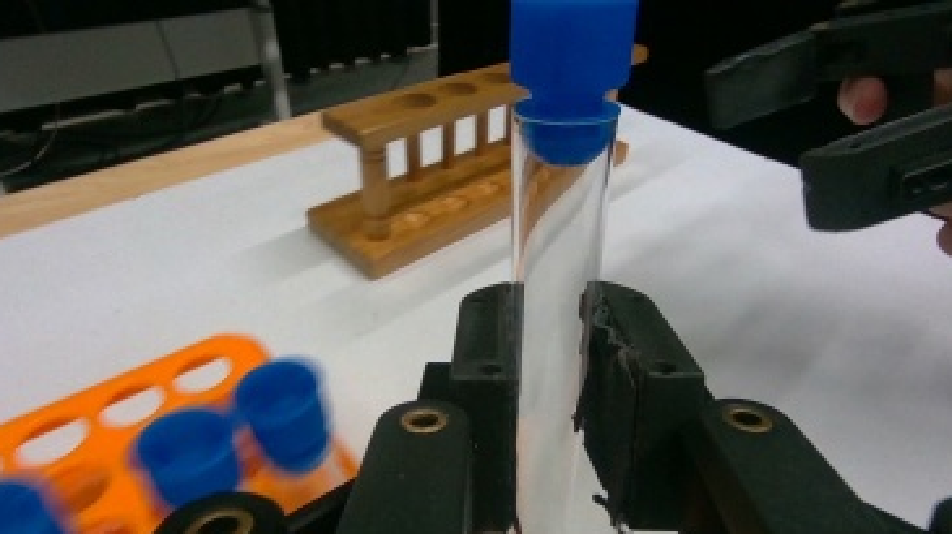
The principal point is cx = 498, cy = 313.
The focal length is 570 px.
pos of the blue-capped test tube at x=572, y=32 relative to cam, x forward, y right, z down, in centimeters (5.8, 0.8, -2.9)
